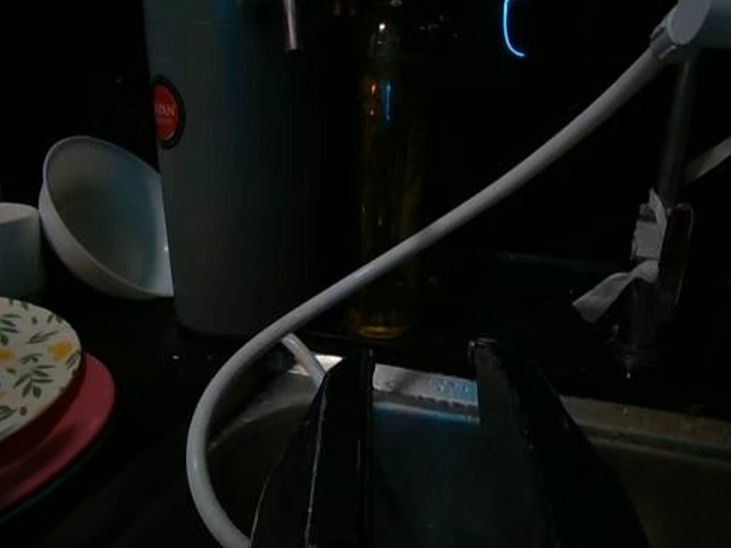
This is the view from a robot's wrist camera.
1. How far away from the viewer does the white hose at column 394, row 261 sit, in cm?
37.8 cm
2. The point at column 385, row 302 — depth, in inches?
18.1 in
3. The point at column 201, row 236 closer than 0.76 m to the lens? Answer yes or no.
yes
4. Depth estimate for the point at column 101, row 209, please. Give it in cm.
51.9 cm
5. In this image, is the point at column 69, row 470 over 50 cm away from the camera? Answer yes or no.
no
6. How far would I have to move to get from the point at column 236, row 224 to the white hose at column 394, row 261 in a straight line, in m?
0.117 m
